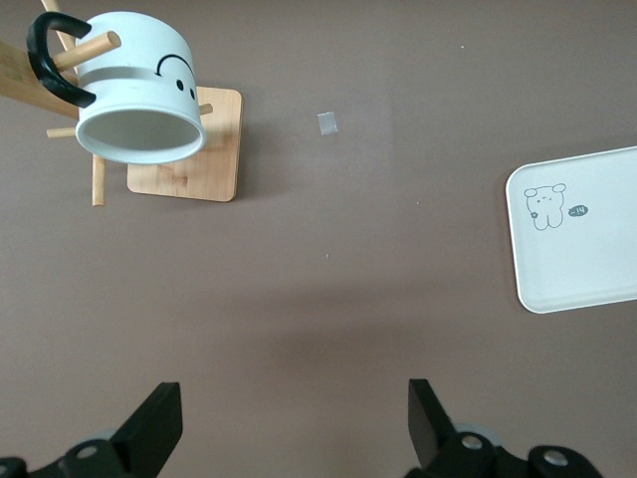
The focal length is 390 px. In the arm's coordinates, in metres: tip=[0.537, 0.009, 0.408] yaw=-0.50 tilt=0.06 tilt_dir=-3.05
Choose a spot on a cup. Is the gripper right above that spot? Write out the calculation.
Cup: pixel (133, 95)
Spot straight below the gripper: (329, 251)
Offset right in the picture ≈ -0.117 m
Offset up in the picture ≈ 0.151 m
Picture right, in the arm's axes = (cos(yaw), sin(yaw)) = (cos(-0.50), sin(-0.50)) = (0.878, -0.479)
Picture up, in the arm's axes = (-sin(yaw), cos(yaw)) = (0.479, 0.878)
Move = offset right * picture right + offset up * picture up = -0.117 * (0.878, -0.479) + 0.151 * (0.479, 0.878) = (-0.030, 0.189) m
New position = tip + move = (0.537, 0.009) + (-0.030, 0.189) = (0.507, 0.198) m
Distance to move = sqrt((-0.030)^2 + 0.189^2) = 0.191 m
Lined up (within 0.02 m)? 0.191 >= 0.02, so no
